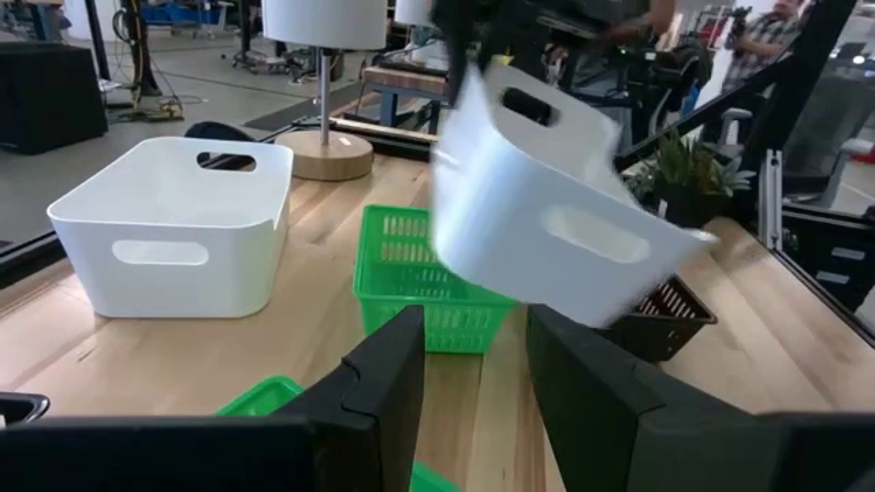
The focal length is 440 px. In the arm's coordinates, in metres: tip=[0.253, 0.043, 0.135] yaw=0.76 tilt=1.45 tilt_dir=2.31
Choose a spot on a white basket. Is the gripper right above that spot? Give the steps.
White basket: at (171, 226)
Where the gripper would land: below the picture
Offset right in the picture ≈ -0.177 m
Offset up in the picture ≈ 0.172 m
Picture right, in the arm's axes = (cos(yaw), sin(yaw)) = (cos(0.76), sin(0.76)) = (0.725, 0.689)
Picture up, in the arm's axes = (-sin(yaw), cos(yaw)) = (-0.689, 0.725)
Move = offset right * picture right + offset up * picture up = -0.177 * (0.725, 0.689) + 0.172 * (-0.689, 0.725) = (-0.247, 0.003) m
New position = tip + move = (0.253, 0.043) + (-0.247, 0.003) = (0.006, 0.046) m
Distance to move = sqrt((-0.247)^2 + 0.003^2) = 0.247 m
Lined up (within 0.02 m)? 0.247 >= 0.02, so no
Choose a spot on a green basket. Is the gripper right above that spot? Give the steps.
Green basket: at (402, 279)
Where the gripper would land: below the picture
Offset right in the picture ≈ -0.026 m
Offset up in the picture ≈ 0.267 m
Picture right, in the arm's axes = (cos(yaw), sin(yaw)) = (cos(0.76), sin(0.76)) = (0.725, 0.689)
Picture up, in the arm's axes = (-sin(yaw), cos(yaw)) = (-0.689, 0.725)
Move = offset right * picture right + offset up * picture up = -0.026 * (0.725, 0.689) + 0.267 * (-0.689, 0.725) = (-0.203, 0.176) m
New position = tip + move = (0.253, 0.043) + (-0.203, 0.176) = (0.050, 0.219) m
Distance to move = sqrt((-0.203)^2 + 0.176^2) = 0.269 m
Lined up (within 0.02 m)? 0.269 >= 0.02, so no
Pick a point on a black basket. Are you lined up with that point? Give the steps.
Black basket: at (654, 330)
Where the gripper would land: below the picture
Offset right in the picture ≈ 0.165 m
Offset up in the picture ≈ 0.177 m
Picture right, in the arm's axes = (cos(yaw), sin(yaw)) = (cos(0.76), sin(0.76)) = (0.725, 0.689)
Picture up, in the arm's axes = (-sin(yaw), cos(yaw)) = (-0.689, 0.725)
Move = offset right * picture right + offset up * picture up = 0.165 * (0.725, 0.689) + 0.177 * (-0.689, 0.725) = (-0.002, 0.242) m
New position = tip + move = (0.253, 0.043) + (-0.002, 0.242) = (0.251, 0.285) m
Distance to move = sqrt((-0.002)^2 + 0.242^2) = 0.242 m
Lined up (within 0.02 m)? 0.242 >= 0.02, so no
